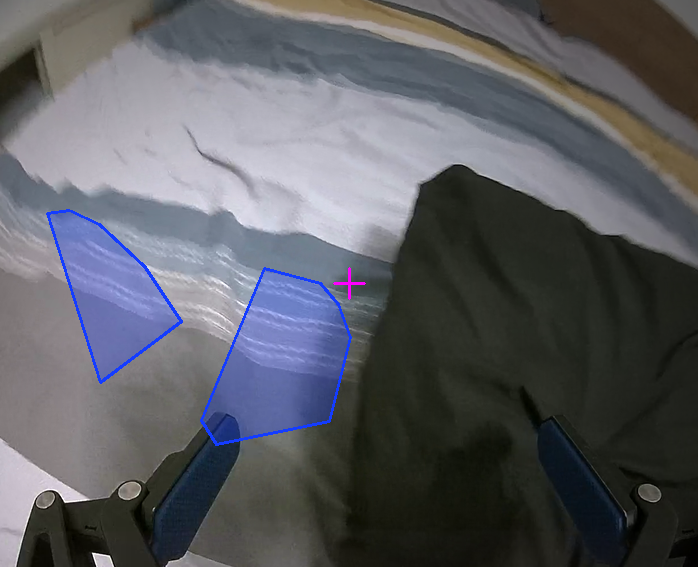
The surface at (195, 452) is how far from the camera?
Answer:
7.9 cm
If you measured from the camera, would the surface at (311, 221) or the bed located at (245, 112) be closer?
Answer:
the surface at (311, 221)
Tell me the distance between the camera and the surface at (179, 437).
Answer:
18.0 cm
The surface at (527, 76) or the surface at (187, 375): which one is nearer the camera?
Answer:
the surface at (187, 375)
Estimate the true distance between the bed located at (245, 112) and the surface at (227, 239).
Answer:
19.9 cm
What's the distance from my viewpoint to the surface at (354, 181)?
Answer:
32.5 cm
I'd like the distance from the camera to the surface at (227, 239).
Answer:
26.5 cm
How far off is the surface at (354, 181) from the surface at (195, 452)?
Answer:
28.7 cm
